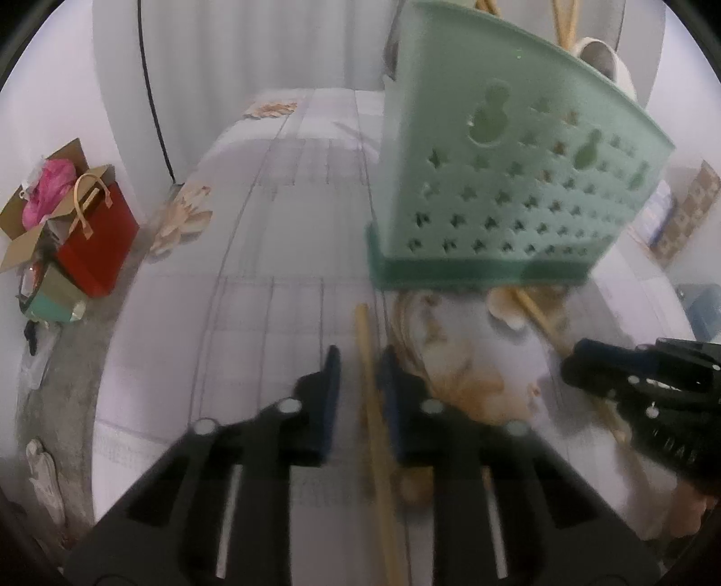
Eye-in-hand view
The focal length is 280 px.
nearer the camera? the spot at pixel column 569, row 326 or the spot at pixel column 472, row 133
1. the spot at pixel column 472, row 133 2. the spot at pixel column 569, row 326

1

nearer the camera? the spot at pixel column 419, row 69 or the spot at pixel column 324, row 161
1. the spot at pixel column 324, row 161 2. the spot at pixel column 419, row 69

2

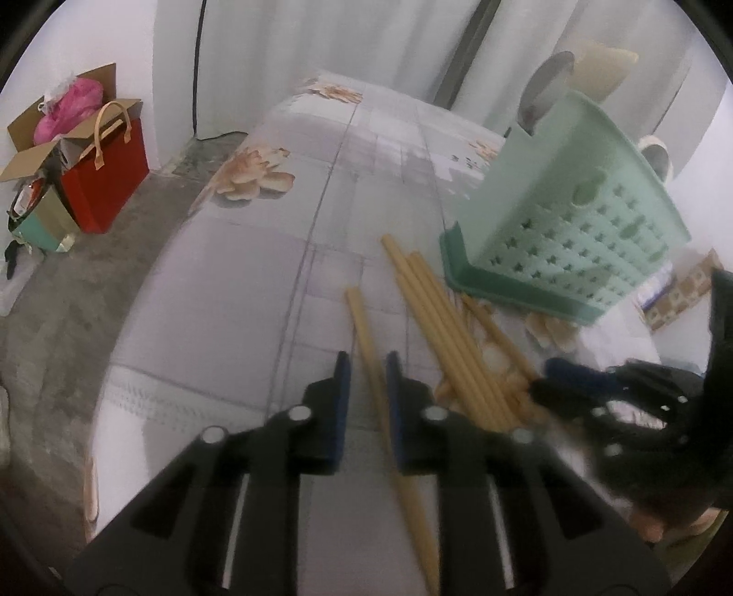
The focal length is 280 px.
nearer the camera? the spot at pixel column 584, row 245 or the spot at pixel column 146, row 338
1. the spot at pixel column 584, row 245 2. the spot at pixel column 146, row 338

2

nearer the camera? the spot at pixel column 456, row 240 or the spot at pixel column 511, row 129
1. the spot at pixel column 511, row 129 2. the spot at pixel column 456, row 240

1

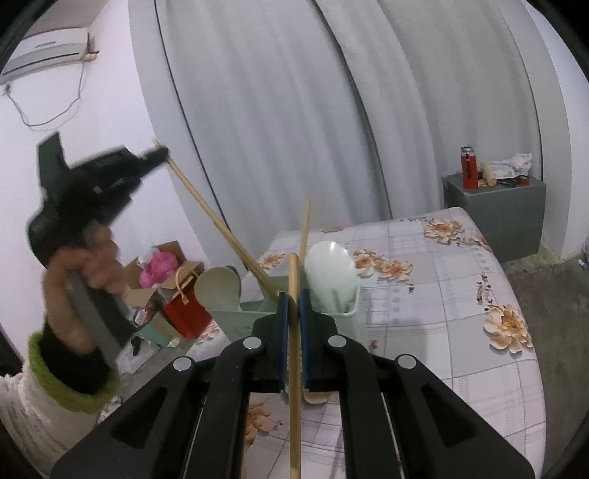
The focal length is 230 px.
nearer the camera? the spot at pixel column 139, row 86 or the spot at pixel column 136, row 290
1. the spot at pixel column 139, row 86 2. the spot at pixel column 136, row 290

1

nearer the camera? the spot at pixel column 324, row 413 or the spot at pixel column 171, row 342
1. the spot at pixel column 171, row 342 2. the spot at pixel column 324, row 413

2

